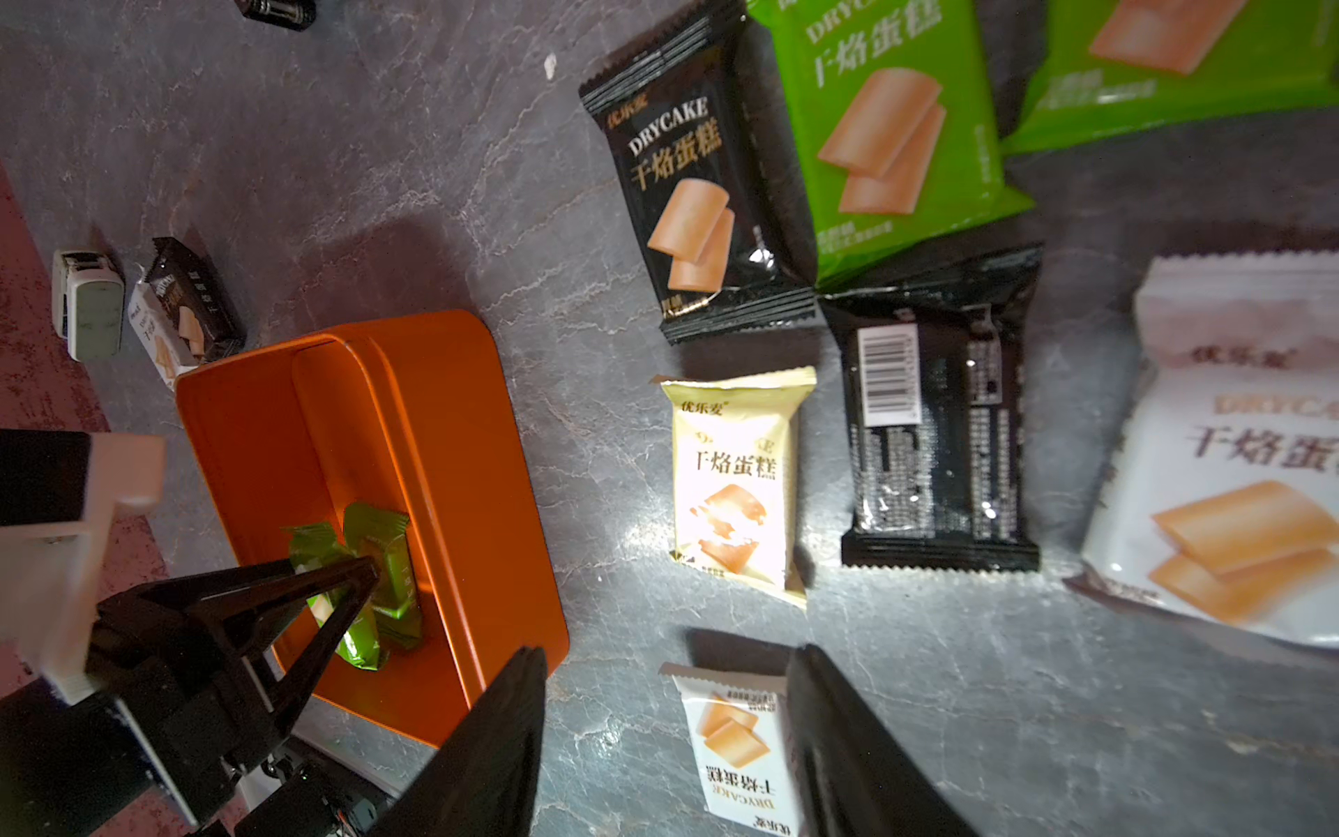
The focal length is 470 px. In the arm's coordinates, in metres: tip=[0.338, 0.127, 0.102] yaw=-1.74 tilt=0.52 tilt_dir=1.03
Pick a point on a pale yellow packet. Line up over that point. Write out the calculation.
Pale yellow packet: pixel (736, 416)
Where the gripper would land: (770, 511)
Offset right in the picture ≈ -0.013 m
Offset up in the picture ≈ 0.030 m
Picture right, in the arm's axes = (cos(yaw), sin(yaw)) = (cos(-1.74), sin(-1.74)) = (-0.168, -0.986)
Picture up, in the arm's axes = (-sin(yaw), cos(yaw)) = (0.986, -0.168)
Move = offset right * picture right + offset up * picture up = -0.013 * (-0.168, -0.986) + 0.030 * (0.986, -0.168) = (0.032, 0.008) m
New position = tip + move = (0.338, 0.127) + (0.032, 0.008) = (0.370, 0.135) m
Distance to move = sqrt(0.032^2 + 0.008^2) = 0.033 m
Lined up before the move (within 0.02 m)? 0.033 >= 0.02, so no
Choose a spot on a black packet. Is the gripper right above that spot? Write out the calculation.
Black packet: pixel (927, 333)
Where the gripper would land: (770, 511)
Offset right in the picture ≈ 0.039 m
Offset up in the picture ≈ 0.059 m
Picture right, in the arm's axes = (cos(yaw), sin(yaw)) = (cos(-1.74), sin(-1.74)) = (-0.168, -0.986)
Picture up, in the arm's axes = (-sin(yaw), cos(yaw)) = (0.986, -0.168)
Move = offset right * picture right + offset up * picture up = 0.039 * (-0.168, -0.986) + 0.059 * (0.986, -0.168) = (0.052, -0.048) m
New position = tip + move = (0.338, 0.127) + (0.052, -0.048) = (0.390, 0.079) m
Distance to move = sqrt(0.052^2 + (-0.048)^2) = 0.071 m
Lined up (within 0.02 m)? 0.071 >= 0.02, so no
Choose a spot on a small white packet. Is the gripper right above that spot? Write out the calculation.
Small white packet: pixel (736, 713)
Where the gripper would land: (770, 511)
Offset right in the picture ≈ -0.008 m
Offset up in the picture ≈ -0.088 m
Picture right, in the arm's axes = (cos(yaw), sin(yaw)) = (cos(-1.74), sin(-1.74)) = (-0.168, -0.986)
Picture up, in the arm's axes = (-sin(yaw), cos(yaw)) = (0.986, -0.168)
Move = offset right * picture right + offset up * picture up = -0.008 * (-0.168, -0.986) + (-0.088) * (0.986, -0.168) = (-0.085, 0.023) m
New position = tip + move = (0.338, 0.127) + (-0.085, 0.023) = (0.253, 0.150) m
Distance to move = sqrt((-0.085)^2 + 0.023^2) = 0.088 m
Lined up (within 0.02 m)? 0.088 >= 0.02, so no
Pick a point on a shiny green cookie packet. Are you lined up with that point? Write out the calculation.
Shiny green cookie packet: pixel (1146, 62)
Where the gripper would land: (770, 511)
Offset right in the picture ≈ 0.070 m
Offset up in the picture ≈ 0.113 m
Picture right, in the arm's axes = (cos(yaw), sin(yaw)) = (cos(-1.74), sin(-1.74)) = (-0.168, -0.986)
Picture up, in the arm's axes = (-sin(yaw), cos(yaw)) = (0.986, -0.168)
Move = offset right * picture right + offset up * picture up = 0.070 * (-0.168, -0.986) + 0.113 * (0.986, -0.168) = (0.100, -0.088) m
New position = tip + move = (0.338, 0.127) + (0.100, -0.088) = (0.438, 0.039) m
Distance to move = sqrt(0.100^2 + (-0.088)^2) = 0.133 m
Lined up (within 0.02 m)? 0.133 >= 0.02, so no
